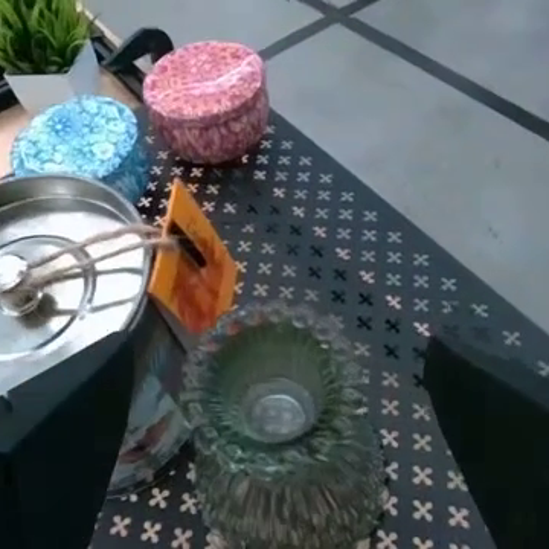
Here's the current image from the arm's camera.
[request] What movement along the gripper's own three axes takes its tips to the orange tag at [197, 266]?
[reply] The move is 2.3 cm left, 0.8 cm up and 3.9 cm forward.
